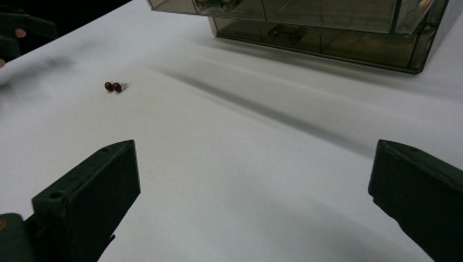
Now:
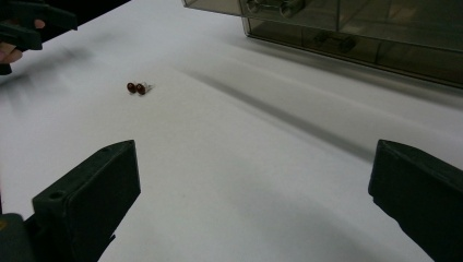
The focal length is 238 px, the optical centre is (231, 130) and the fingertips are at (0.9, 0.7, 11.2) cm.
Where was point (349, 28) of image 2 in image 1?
[281, 18]
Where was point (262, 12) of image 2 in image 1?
[207, 9]
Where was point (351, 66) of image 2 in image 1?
[301, 56]
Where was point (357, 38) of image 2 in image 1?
[303, 31]
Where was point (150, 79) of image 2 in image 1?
[126, 78]
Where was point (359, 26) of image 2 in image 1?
[291, 16]
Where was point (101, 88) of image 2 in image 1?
[81, 90]
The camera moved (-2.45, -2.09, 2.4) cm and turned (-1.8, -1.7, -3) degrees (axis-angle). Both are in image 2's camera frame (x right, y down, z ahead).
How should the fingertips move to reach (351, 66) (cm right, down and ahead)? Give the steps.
In image 1: (301, 56)
Lens distortion: small
Corrected for the turn = (301, 56) rotated by (1.8, 1.7, 3) degrees = (314, 51)
Parallax in x = 314 - 351 = -37 px
Pixels from centre = 314 - 231 = 83 px
Depth = (focal length * move right - pixels from centre * move ahead) / parallax = (238 * (-2.45) - 83 * 2.4) / (-37) = (-583.1 - 199.2) / (-37) = -782.3 / (-37) = 21.1 cm
Right of the camera = (x - centre x) * depth / focal length = (351 - 231) * 21.1 / 238 = 10.6 cm
Down from the camera = (y - centre y) * depth / focal length = (66 - 130) * 21.1 / 238 = -5.7 cm
From the fingertips = (right, down, depth) - fingertips = (10.6, -5.7, 21.1) - (0.9, 0.7, 11.2) = (9.7, -6.4, 9.9) cm
Would closing now pinch that exact spot? no
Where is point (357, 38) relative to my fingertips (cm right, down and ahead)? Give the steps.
In image 1: (303, 31)
Lens distortion: small
Corrected for the turn = (303, 31) rotated by (1.8, 1.7, 3) degrees = (317, 25)
Parallax in x = 317 - 357 = -40 px
Pixels from centre = 317 - 231 = 86 px
Depth = (focal length * move right - pixels from centre * move ahead) / parallax = (238 * (-2.45) - 86 * 2.4) / (-40) = (-583.1 - 206.4) / (-40) = -789.5 / (-40) = 19.7 cm
Right of the camera ≈ 10.6 cm
Down from the camera ≈ -7.7 cm
From the fingertips = (right, down, depth) - fingertips = (10.6, -7.7, 19.7) - (0.9, 0.7, 11.2) = (9.7, -8.4, 8.5) cm
Would closing now pinch that exact spot? no
